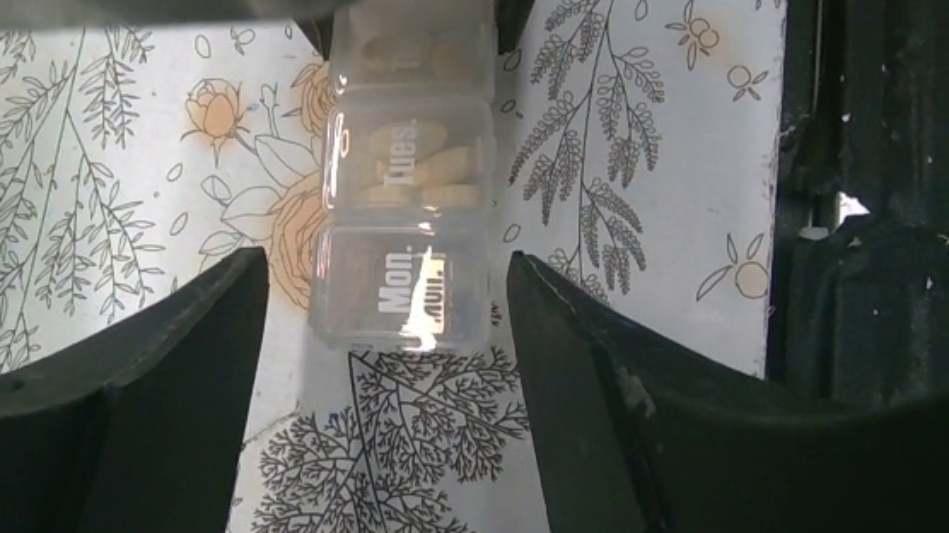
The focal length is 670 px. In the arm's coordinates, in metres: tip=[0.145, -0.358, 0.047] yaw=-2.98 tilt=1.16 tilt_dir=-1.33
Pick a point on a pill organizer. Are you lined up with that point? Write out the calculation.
Pill organizer: at (400, 274)
Where the gripper would land, going straight down: (396, 274)
Error right in the picture ≈ 0.001 m
Error up in the picture ≈ 0.000 m
Picture right, in the arm's axes = (cos(yaw), sin(yaw)) = (cos(-2.98), sin(-2.98)) = (-0.987, -0.161)
Picture up, in the arm's axes = (-sin(yaw), cos(yaw)) = (0.161, -0.987)
Move = error right · picture right + error up · picture up = 0.001 · (-0.987, -0.161) + 0.000 · (0.161, -0.987) = (-0.001, 0.000) m
Target = tip + move = (0.145, -0.358) + (-0.001, 0.000) = (0.144, -0.358) m
Length of the move = √((-0.001)² + 0.000²) = 0.001 m
Lined up (within 0.02 m)? 0.001 < 0.02, so yes
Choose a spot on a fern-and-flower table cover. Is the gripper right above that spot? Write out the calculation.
Fern-and-flower table cover: at (70, 169)
Where the gripper would land, going straight down: (396, 274)
Error right in the picture ≈ -0.103 m
Error up in the picture ≈ 0.035 m
Picture right, in the arm's axes = (cos(yaw), sin(yaw)) = (cos(-2.98), sin(-2.98)) = (-0.987, -0.161)
Picture up, in the arm's axes = (-sin(yaw), cos(yaw)) = (0.161, -0.987)
Move = error right · picture right + error up · picture up = -0.103 · (-0.987, -0.161) + 0.035 · (0.161, -0.987) = (0.107, -0.018) m
Target = tip + move = (0.145, -0.358) + (0.107, -0.018) = (0.252, -0.376) m
Length of the move = √(0.107² + (-0.018)²) = 0.109 m
Lined up (within 0.02 m)? 0.109 ≥ 0.02, so no
